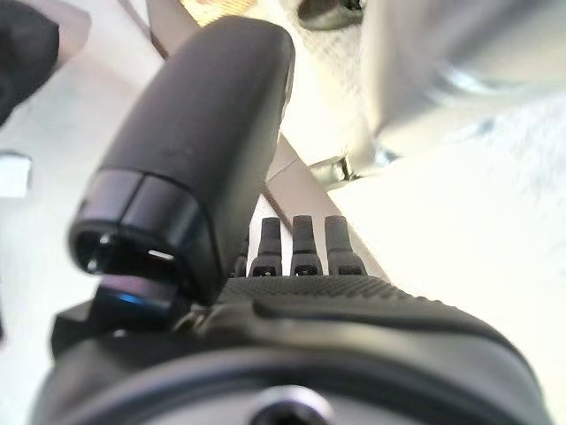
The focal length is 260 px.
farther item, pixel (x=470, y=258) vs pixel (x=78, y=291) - Pixel (x=470, y=258).
